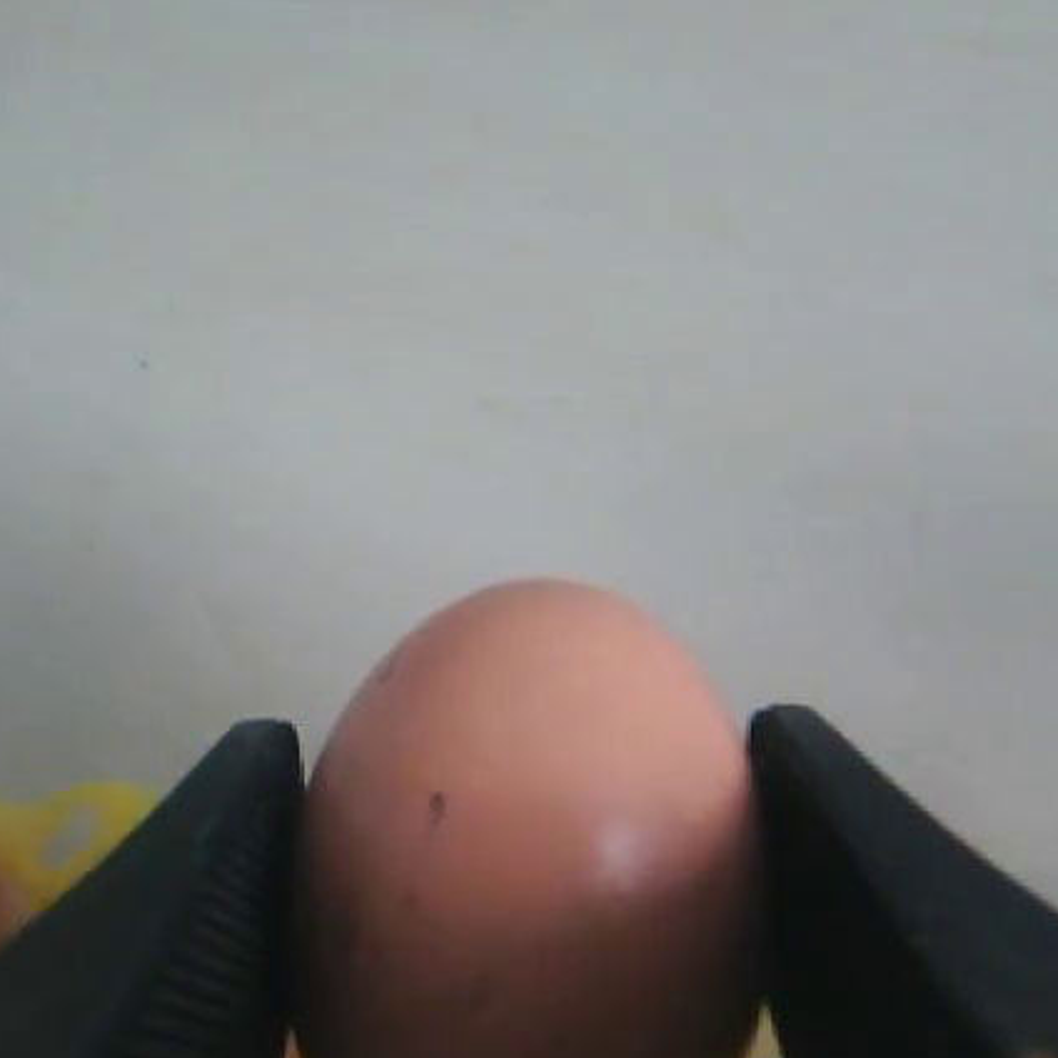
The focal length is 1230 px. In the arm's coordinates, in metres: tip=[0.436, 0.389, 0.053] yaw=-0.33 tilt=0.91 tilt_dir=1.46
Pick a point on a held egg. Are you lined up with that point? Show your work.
Held egg: at (525, 784)
Where the gripper would land if lowered straight down: (521, 808)
Gap right in the image ≈ 0.006 m
Gap up in the image ≈ -0.004 m
Image right, in the arm's axes = (cos(yaw), sin(yaw)) = (cos(-0.33), sin(-0.33)) = (0.946, -0.324)
Image up, in the arm's axes = (-sin(yaw), cos(yaw)) = (0.324, 0.946)
Move = gap right × image right + gap up × image up = 0.006 × (0.946, -0.324) + (-0.004) × (0.324, 0.946) = (0.004, -0.006) m
Target = tip + move = (0.436, 0.389) + (0.004, -0.006) = (0.440, 0.383) m
Length of the move = √(0.004² + (-0.006)²) = 0.007 m
Lined up (within 0.02 m)? 0.007 < 0.02, so yes
